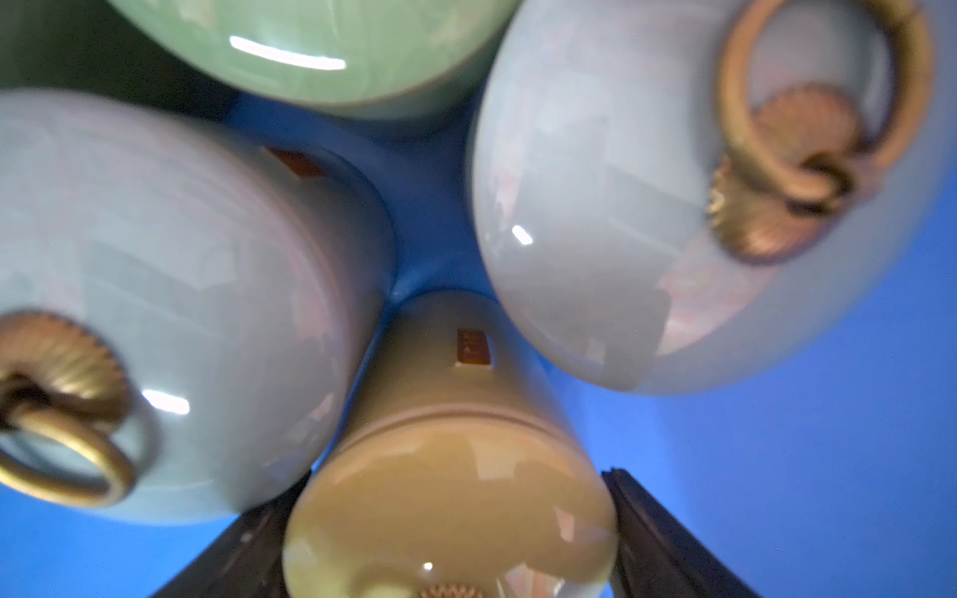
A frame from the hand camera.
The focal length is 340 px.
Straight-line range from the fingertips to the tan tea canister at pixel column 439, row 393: 1.4 inches.
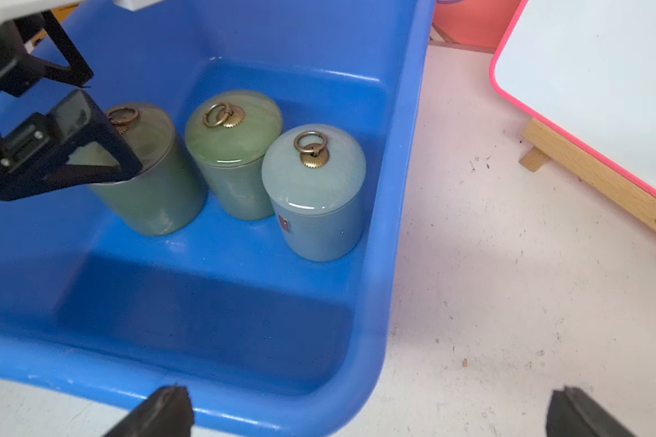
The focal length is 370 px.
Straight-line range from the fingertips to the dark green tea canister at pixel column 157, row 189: 10.9 inches.
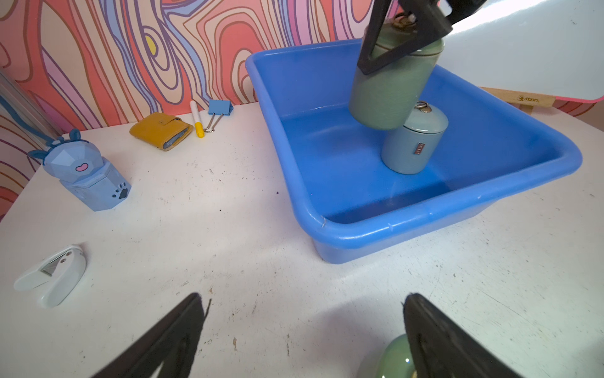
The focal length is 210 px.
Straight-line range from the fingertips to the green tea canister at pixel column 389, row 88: 8.8 inches.
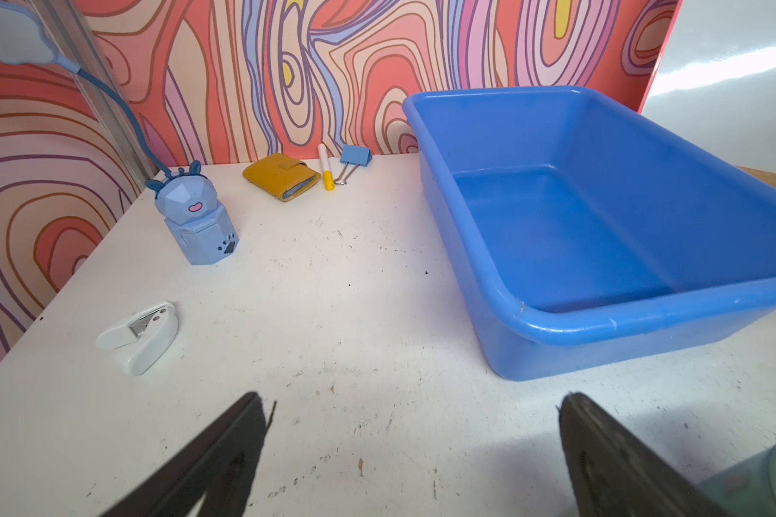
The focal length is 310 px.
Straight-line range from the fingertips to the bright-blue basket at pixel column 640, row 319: 6.3 inches.
